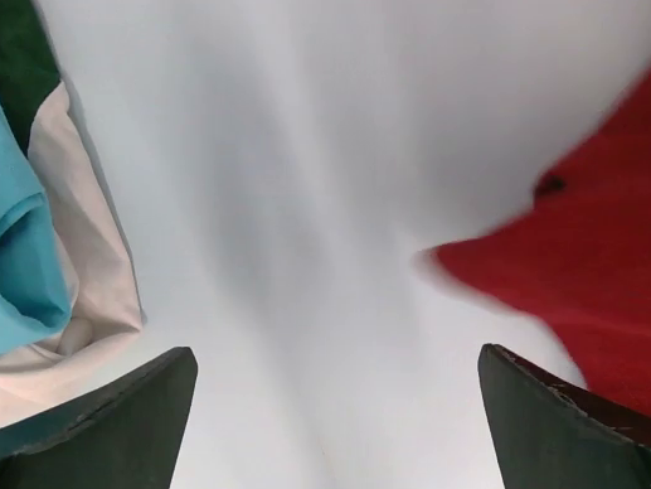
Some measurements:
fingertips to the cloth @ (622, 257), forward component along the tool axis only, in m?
0.048 meters
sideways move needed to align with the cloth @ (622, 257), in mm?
right by 110 millimeters
